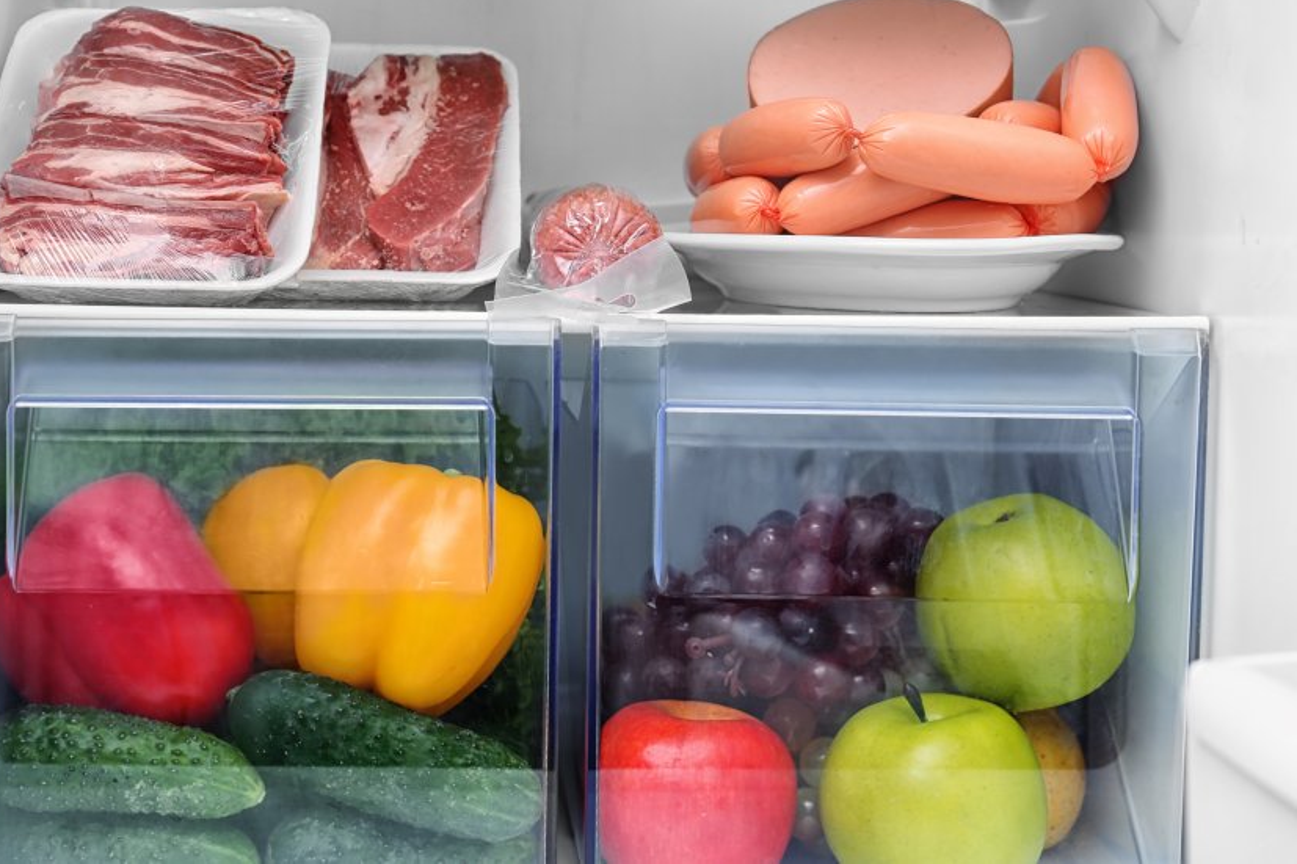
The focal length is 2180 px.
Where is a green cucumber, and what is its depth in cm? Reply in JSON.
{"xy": [383, 756], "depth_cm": 79.9}
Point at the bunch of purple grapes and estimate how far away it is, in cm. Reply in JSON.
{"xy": [781, 618], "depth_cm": 81.1}
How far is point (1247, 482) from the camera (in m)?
0.790
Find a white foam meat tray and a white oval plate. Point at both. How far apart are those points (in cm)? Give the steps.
White foam meat tray: pixel (19, 127), depth ≈ 88.0 cm
White oval plate: pixel (882, 268), depth ≈ 83.4 cm
Offset in the image plane ≈ 34.5 cm
Depth offset = 88.0 - 83.4 = 4.6 cm
Distance = √(offset in the image plane² + depth offset²) = √(34.5² + 4.6²) = 34.8 cm
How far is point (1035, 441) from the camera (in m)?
0.816
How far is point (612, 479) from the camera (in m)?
0.817
